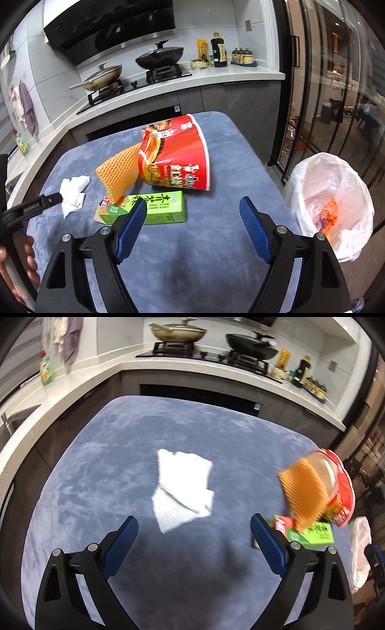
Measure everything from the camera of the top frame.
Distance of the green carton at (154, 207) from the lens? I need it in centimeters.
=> 20.5 centimeters.
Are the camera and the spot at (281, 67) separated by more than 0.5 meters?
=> Yes.
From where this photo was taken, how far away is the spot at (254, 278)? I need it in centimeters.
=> 13.4 centimeters.
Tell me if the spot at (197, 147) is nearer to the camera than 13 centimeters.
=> No.
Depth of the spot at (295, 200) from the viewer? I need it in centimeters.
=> 20.1 centimeters.
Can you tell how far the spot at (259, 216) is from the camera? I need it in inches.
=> 3.3 inches.
